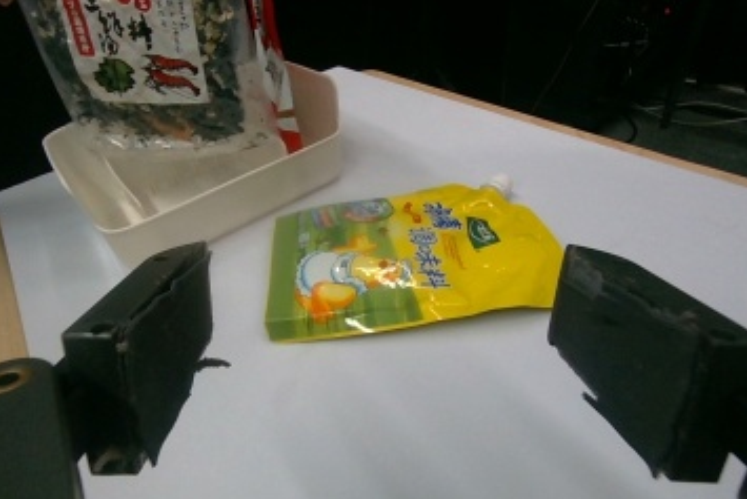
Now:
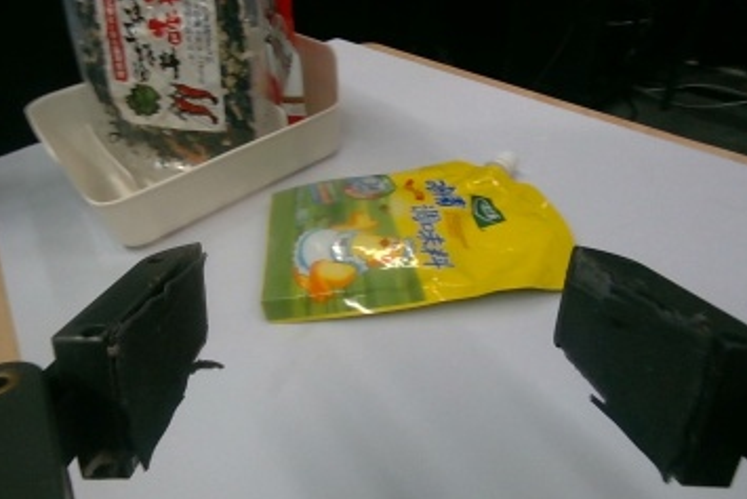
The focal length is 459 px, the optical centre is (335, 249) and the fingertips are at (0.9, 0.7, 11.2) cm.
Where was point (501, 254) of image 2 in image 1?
[496, 274]
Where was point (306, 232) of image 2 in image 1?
[308, 255]
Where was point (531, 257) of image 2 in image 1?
[524, 277]
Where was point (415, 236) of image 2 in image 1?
[413, 258]
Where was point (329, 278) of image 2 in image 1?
[330, 299]
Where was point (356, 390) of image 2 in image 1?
[357, 406]
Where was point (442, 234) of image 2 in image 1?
[439, 255]
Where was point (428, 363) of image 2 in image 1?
[426, 379]
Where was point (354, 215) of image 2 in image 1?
[354, 238]
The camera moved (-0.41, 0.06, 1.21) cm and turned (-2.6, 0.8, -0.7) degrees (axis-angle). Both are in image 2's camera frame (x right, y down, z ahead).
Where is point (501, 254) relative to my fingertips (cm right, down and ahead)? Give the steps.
Match in image 1: (496, 274)
Lens distortion: small
Corrected for the turn = (496, 274) rotated by (2.6, -0.8, 0.7) degrees = (488, 255)
Parallax in x = 488 − 501 = -13 px
Pixels from centre = 488 − 335 = 153 px
Depth = (focal length × move right − pixels from centre × move ahead) / parallax = (459 × (-0.41) − 153 × 1.21) / (-13) = (-188.19 − 185.13) / (-13) = -373.32 / (-13) = 28.7 cm
Right of the camera = (x − centre x) × depth / focal length = (501 − 335) × 28.7 / 459 = 10.4 cm
Down from the camera = (y − centre y) × depth / focal length = (254 − 249) × 28.7 / 459 = 0.3 cm
From the fingertips = (right, down, depth) − fingertips = (10.4, 0.3, 28.7) − (0.9, 0.7, 11.2) = (9.5, -0.4, 17.5) cm
Between the fingers? no
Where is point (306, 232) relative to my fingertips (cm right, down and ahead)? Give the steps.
Match in image 1: (308, 255)
Lens distortion: small
Corrected for the turn = (308, 255) rotated by (2.6, -0.8, 0.7) degrees = (302, 234)
Parallax in x = 302 − 306 = -4 px, too small to triangulate
Depth ≈ 31.5 cm
Right of the camera = (x − centre x) × depth / focal length = (306 − 335) × 31.5 / 459 = -2.0 cm
Down from the camera = (y − centre y) × depth / focal length = (232 − 249) × 31.5 / 459 = -1.2 cm
From the fingertips = (right, down, depth) − fingertips = (-2.0, -1.2, 31.5) − (0.9, 0.7, 11.2) = (-2.9, -1.9, 20.3) cm
Between the fingers? no
